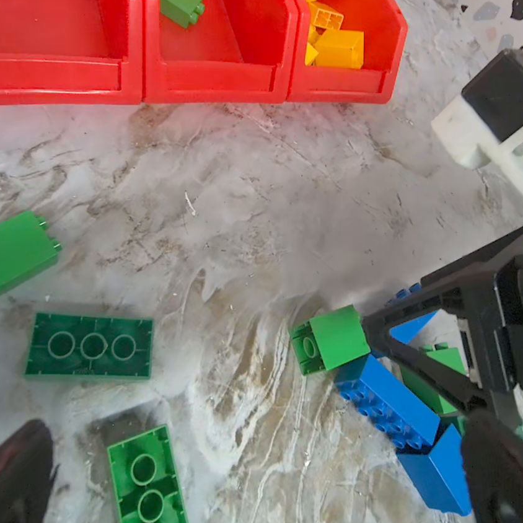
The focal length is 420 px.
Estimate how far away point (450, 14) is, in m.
0.60
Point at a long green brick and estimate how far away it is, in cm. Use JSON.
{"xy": [147, 491], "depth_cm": 21.1}
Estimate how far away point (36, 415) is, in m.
0.22
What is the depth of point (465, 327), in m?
0.18
